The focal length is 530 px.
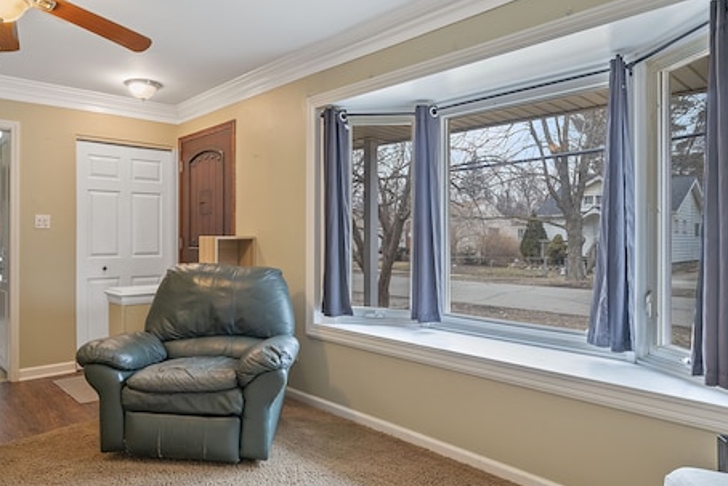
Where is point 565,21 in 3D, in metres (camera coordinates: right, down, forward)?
(0.86, -0.96, 2.37)

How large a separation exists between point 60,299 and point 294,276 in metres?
2.17

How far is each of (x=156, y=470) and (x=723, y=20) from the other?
299 cm

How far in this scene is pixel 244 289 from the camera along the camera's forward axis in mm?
3240

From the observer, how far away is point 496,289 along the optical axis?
10.7 ft

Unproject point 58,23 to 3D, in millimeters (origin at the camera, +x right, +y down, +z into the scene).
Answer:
(-1767, -1271, 2883)

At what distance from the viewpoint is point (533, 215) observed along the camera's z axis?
3102 millimetres

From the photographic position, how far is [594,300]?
2.70 m

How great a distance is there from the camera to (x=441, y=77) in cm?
297

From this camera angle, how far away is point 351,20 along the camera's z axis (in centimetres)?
304

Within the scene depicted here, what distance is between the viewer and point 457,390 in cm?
280

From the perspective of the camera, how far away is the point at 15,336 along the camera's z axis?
402cm

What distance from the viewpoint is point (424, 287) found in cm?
336

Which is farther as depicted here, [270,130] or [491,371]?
[270,130]

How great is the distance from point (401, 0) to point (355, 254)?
5.59 feet

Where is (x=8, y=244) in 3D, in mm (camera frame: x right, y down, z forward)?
(-2902, 14, 4057)

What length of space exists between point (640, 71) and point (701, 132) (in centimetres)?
44

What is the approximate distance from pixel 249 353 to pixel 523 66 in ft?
6.67

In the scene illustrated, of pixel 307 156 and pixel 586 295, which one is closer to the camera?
pixel 586 295

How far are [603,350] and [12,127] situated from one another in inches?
174

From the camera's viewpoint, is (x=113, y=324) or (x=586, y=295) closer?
(x=586, y=295)

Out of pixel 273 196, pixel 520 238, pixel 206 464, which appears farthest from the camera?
pixel 273 196

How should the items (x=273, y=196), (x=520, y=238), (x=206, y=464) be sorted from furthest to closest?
(x=273, y=196) > (x=520, y=238) > (x=206, y=464)
